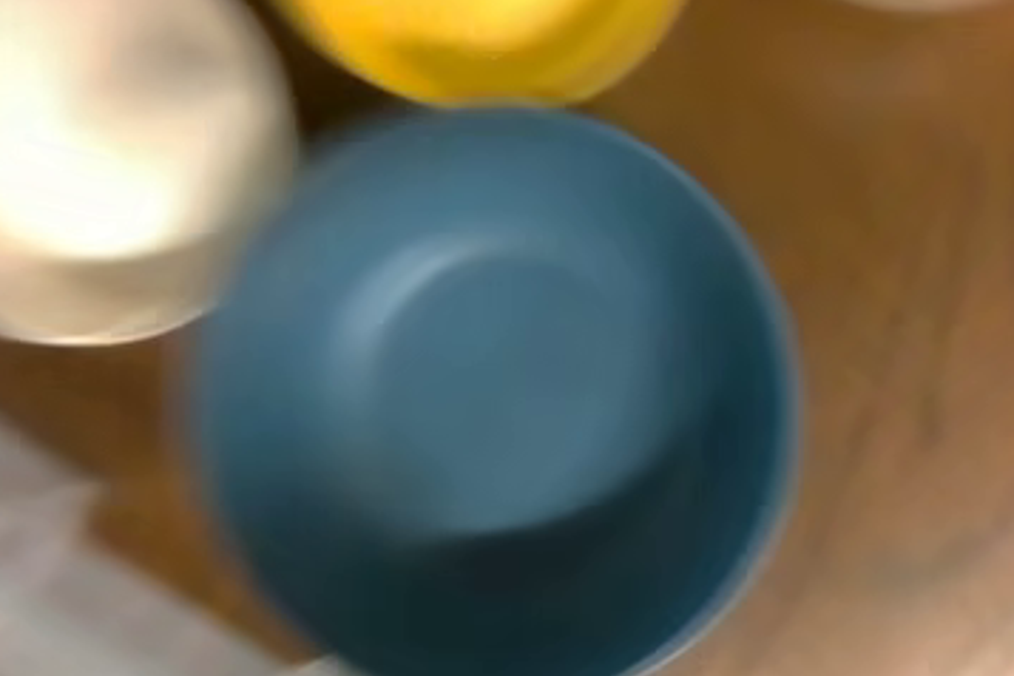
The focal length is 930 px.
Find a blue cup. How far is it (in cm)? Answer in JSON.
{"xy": [495, 384], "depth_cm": 31.5}
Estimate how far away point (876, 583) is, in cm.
32.4
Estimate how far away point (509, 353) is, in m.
0.32
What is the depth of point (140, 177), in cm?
30.7
